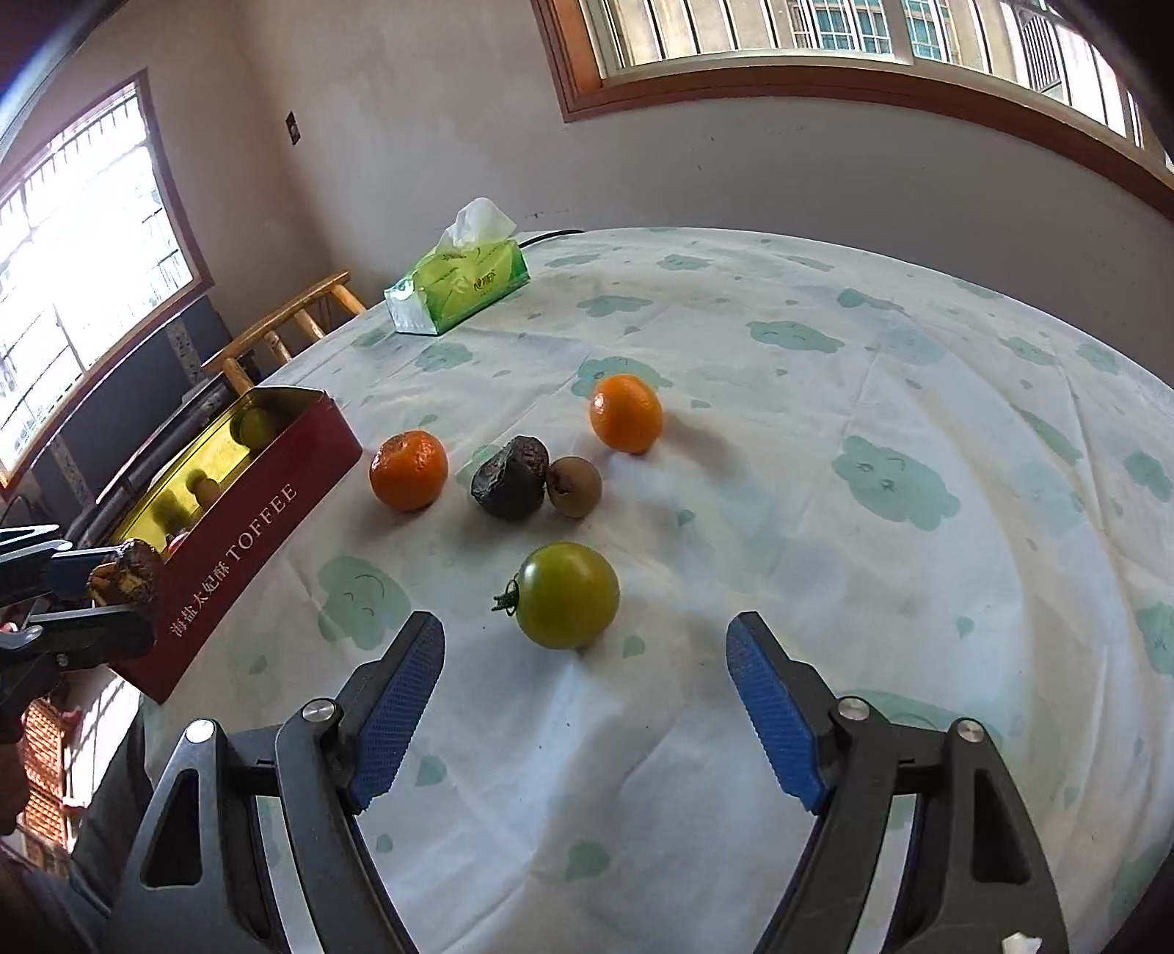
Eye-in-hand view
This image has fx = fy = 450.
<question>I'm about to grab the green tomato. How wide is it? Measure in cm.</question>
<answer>3.4</answer>
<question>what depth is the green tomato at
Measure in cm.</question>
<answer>13.7</answer>
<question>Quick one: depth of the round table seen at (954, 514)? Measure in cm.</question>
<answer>14.7</answer>
